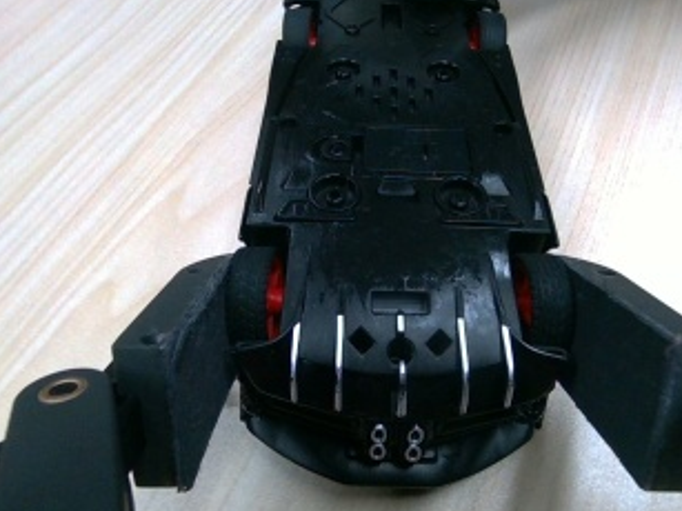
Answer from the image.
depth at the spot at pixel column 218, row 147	17 cm
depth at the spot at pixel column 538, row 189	9 cm
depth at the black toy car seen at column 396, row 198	9 cm
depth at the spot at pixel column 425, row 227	9 cm
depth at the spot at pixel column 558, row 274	8 cm
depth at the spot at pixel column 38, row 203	18 cm
